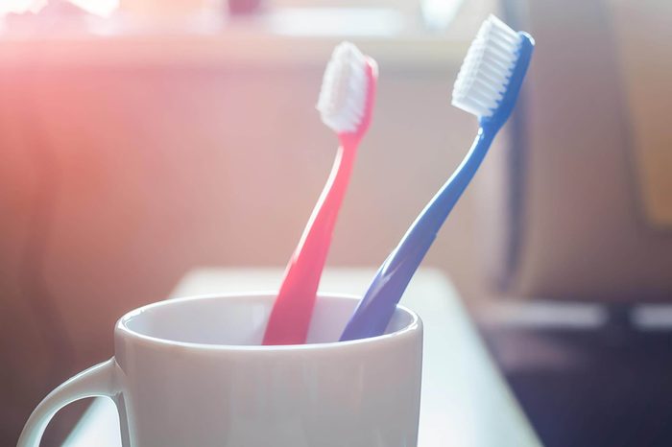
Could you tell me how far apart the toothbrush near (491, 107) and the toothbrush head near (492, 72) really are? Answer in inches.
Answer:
0.5
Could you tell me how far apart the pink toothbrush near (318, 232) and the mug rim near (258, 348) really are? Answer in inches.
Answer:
3.0
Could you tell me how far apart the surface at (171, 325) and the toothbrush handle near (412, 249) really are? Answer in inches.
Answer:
2.9
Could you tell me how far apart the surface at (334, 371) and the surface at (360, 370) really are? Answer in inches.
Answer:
0.3
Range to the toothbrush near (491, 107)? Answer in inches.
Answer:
13.3
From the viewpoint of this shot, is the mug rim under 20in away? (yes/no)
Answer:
yes
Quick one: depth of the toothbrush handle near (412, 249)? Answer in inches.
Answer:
12.9
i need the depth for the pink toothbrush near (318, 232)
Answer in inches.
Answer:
14.2
